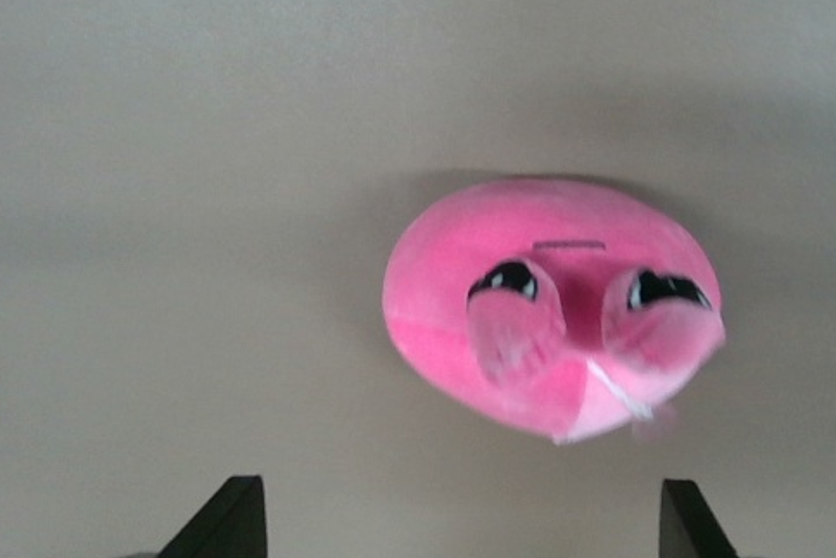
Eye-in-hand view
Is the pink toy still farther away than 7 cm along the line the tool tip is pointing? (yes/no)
yes
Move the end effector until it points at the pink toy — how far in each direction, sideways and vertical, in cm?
3.3 cm right, 3.4 cm up
